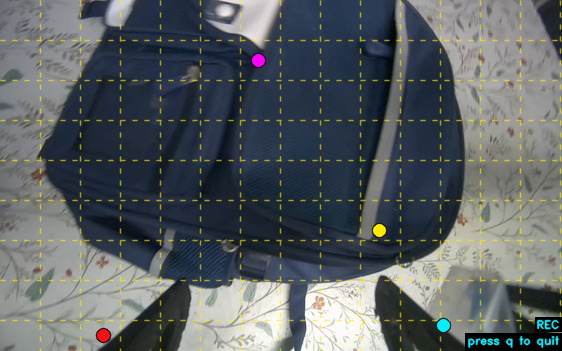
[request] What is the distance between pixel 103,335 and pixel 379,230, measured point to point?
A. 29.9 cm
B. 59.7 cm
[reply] A. 29.9 cm
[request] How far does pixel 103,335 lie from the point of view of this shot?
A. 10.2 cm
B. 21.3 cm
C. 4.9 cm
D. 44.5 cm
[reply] B. 21.3 cm
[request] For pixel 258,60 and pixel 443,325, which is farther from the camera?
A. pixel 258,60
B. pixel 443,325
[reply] A. pixel 258,60
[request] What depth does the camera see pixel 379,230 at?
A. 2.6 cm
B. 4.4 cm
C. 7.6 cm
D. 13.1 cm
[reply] D. 13.1 cm
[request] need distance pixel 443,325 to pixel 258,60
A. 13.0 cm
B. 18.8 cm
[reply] B. 18.8 cm
